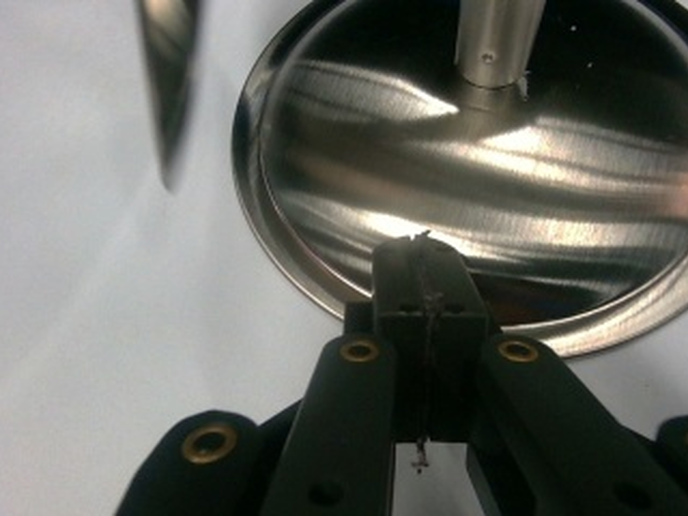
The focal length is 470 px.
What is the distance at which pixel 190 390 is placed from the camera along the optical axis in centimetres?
11.9

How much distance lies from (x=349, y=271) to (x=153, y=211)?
2.59 inches

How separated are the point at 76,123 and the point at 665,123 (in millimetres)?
185

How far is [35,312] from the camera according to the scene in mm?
134

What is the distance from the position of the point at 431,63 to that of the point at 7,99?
0.496 ft

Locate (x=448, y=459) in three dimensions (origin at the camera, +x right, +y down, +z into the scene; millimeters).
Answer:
(20, 38, 87)

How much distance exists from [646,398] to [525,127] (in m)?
0.077

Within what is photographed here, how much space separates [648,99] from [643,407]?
85 millimetres

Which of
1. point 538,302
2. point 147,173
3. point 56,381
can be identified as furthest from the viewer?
point 147,173

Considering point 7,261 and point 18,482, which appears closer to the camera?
point 18,482

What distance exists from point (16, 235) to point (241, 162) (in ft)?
0.241

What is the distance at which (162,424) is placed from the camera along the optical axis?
4.58 inches

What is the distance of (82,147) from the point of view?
0.158 m

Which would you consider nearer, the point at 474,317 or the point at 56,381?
the point at 474,317

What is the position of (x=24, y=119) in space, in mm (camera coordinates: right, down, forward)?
(-112, -49, 167)

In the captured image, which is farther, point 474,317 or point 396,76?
point 396,76

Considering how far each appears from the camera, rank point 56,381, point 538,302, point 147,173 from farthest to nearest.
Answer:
point 147,173 > point 56,381 > point 538,302

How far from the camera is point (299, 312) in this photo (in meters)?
0.123

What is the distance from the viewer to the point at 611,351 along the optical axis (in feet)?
0.357

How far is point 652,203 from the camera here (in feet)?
0.383

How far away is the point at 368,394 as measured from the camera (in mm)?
62

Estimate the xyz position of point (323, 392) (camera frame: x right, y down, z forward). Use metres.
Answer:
(-0.003, 0.018, 0.063)

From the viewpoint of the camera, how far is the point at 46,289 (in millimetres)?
137
